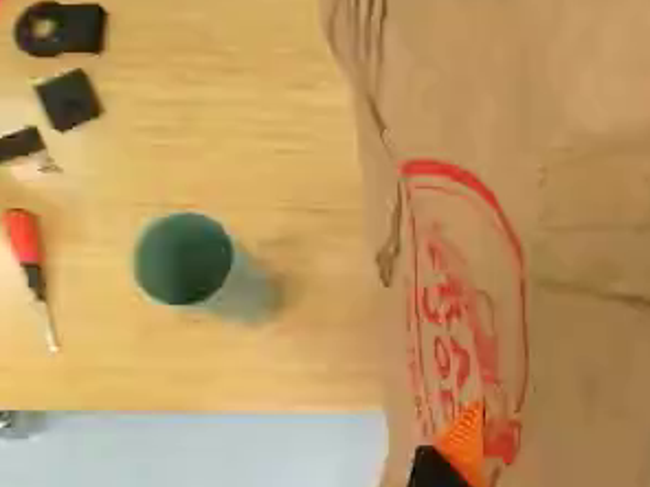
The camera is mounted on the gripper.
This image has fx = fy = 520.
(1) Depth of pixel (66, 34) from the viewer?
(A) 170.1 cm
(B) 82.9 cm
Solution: (B) 82.9 cm
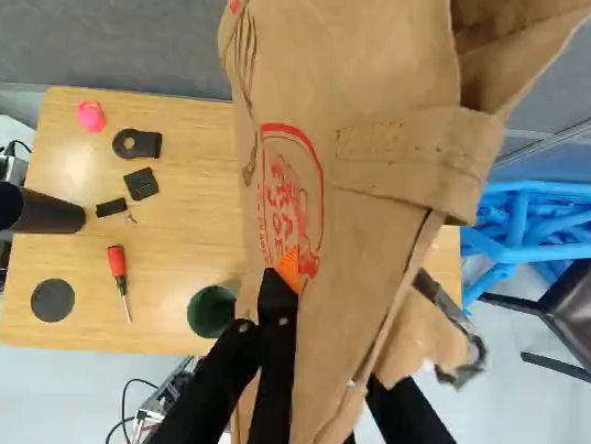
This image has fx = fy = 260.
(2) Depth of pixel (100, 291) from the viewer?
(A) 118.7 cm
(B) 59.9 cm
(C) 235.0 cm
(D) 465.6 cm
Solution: (B) 59.9 cm
